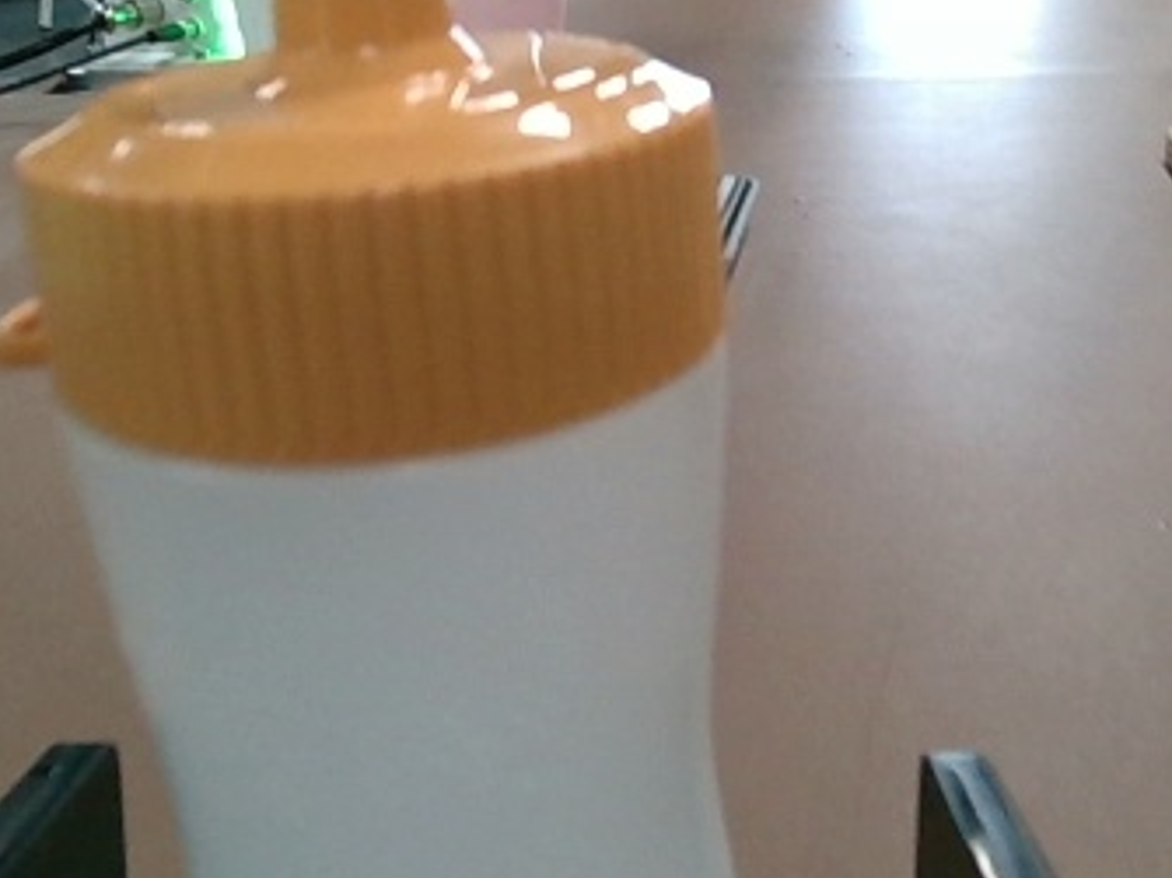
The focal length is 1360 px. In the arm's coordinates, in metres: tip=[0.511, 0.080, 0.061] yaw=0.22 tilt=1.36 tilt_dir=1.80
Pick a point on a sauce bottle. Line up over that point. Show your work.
Sauce bottle: pixel (411, 592)
Spot straight below the gripper: below the picture
Gap right in the picture: about 0.000 m
Gap up in the picture: about -0.051 m, ignoring height (the point only appears above the landing spot because of the viewpoint)
Picture right, in the arm's axes = (cos(yaw), sin(yaw)) = (cos(0.22), sin(0.22)) = (0.976, 0.218)
Picture up, in the arm's axes = (-sin(yaw), cos(yaw)) = (-0.218, 0.976)
Move = gap right * picture right + gap up * picture up = 0.000 * (0.976, 0.218) + (-0.051) * (-0.218, 0.976) = (0.011, -0.050) m
Target = tip + move = (0.511, 0.080) + (0.011, -0.050) = (0.522, 0.030) m
Distance to move = sqrt(0.011^2 + (-0.050)^2) = 0.051 m
Lined up before moving (within 0.02 m)? 0.051 >= 0.02, so no
